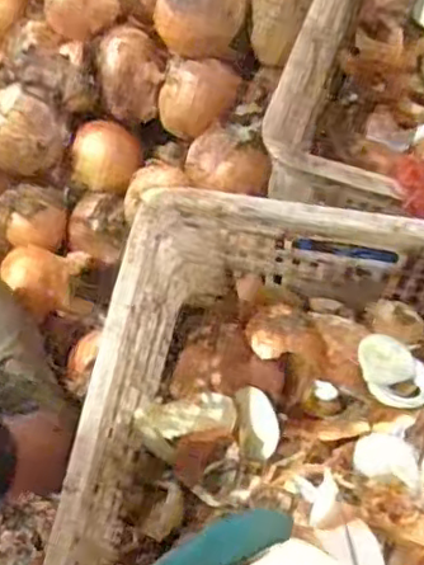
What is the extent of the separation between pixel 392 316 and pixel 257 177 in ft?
0.710

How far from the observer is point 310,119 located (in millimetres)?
824

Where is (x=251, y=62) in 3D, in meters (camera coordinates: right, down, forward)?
(0.042, -0.236, 0.850)

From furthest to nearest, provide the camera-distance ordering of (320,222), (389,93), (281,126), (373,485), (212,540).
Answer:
(389,93) → (281,126) → (320,222) → (373,485) → (212,540)

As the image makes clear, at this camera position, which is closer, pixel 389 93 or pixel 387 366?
pixel 387 366

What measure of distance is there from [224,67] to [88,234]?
23.8 centimetres

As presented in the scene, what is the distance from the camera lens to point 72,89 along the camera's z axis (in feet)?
2.831

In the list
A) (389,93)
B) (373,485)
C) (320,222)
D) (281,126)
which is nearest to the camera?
(373,485)

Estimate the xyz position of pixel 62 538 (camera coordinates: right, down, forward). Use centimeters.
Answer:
(-11.3, 19.3, 54.5)

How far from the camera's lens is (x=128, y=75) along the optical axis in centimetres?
85.9

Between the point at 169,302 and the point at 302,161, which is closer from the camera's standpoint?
the point at 302,161

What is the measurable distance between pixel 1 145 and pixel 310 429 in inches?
18.50

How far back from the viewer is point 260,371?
71.4 centimetres

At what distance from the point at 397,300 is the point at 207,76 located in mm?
328

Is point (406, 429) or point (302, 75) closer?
point (406, 429)

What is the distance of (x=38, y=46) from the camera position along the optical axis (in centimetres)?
88.4

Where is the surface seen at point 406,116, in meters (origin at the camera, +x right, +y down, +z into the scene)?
(0.207, -0.175, 0.837)

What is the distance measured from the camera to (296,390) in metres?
0.715

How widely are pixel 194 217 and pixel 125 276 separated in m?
0.094

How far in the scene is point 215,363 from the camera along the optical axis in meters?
0.734

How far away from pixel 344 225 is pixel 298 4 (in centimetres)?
28.6

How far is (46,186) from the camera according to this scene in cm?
90.3

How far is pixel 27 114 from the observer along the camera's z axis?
85.2 cm
